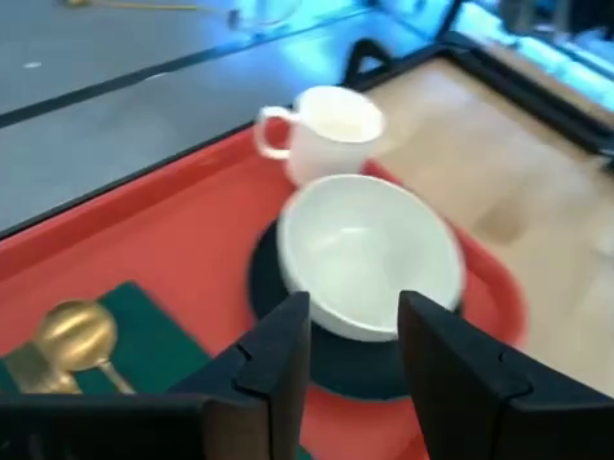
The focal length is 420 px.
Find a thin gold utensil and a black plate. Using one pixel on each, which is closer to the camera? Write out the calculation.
Thin gold utensil: pixel (74, 340), depth ≈ 30.2 cm
Black plate: pixel (356, 367), depth ≈ 33.4 cm
Comparison: 30.2 < 33.4
Answer: thin gold utensil
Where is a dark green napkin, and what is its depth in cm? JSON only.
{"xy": [158, 355], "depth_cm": 32.6}
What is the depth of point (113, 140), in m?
1.663
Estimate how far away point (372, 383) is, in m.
0.323
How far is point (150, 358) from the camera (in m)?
0.323
